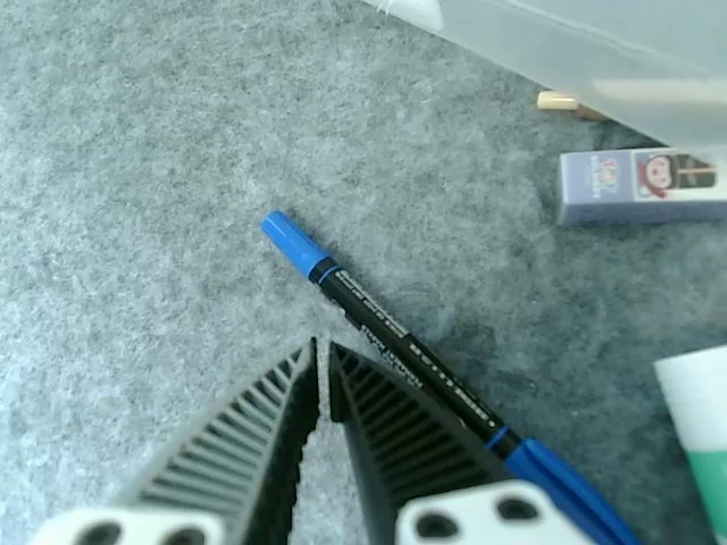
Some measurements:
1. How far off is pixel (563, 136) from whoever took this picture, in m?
0.150 m.
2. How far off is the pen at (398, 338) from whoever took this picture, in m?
0.144 m.
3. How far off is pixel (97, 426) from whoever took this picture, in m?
0.170 m.
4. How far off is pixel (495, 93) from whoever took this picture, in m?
0.157 m.
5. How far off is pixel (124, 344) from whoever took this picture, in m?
0.173 m.
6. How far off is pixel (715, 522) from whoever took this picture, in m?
0.119 m.
